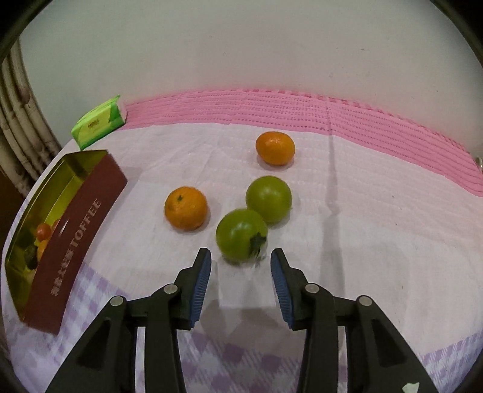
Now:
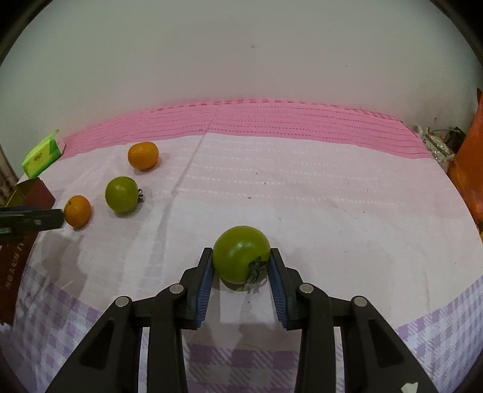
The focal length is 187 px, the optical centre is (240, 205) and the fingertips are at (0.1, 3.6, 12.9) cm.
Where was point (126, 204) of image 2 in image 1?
[278, 213]
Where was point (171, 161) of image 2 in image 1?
[306, 161]
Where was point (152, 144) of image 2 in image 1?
[288, 137]
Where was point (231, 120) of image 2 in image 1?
[348, 124]
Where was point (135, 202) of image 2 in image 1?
[289, 210]
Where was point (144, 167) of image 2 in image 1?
[276, 162]
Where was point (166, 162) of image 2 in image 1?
[299, 161]
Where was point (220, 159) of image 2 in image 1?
[362, 172]
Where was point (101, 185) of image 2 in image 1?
[209, 173]
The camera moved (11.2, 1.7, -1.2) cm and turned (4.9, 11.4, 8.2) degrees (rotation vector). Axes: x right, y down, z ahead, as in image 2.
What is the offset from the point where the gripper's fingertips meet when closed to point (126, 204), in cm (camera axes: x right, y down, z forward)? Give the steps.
Same point in image 1: (278, 213)
Lens distortion: too large to triangulate
Depth by eye ~ 15.0 cm
Right of the camera ~ -10.7 cm
Down from the camera ~ -0.1 cm
Offset = (right, down, depth) - fingertips = (-10.7, -0.1, 15.0) - (0.1, 3.6, 12.9) = (-10.8, -3.7, 2.1) cm
If I closed now, would that point be between the fingertips? no
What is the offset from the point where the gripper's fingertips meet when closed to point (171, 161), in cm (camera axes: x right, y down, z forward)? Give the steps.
Same point in image 1: (306, 161)
Lens distortion: too large to triangulate
Depth by eye ~ 21.4 cm
Right of the camera ~ -8.5 cm
Down from the camera ~ -5.4 cm
Offset = (right, down, depth) - fingertips = (-8.5, -5.4, 21.4) - (0.1, 3.6, 12.9) = (-8.6, -9.0, 8.5) cm
If I closed now, would that point be between the fingertips? no
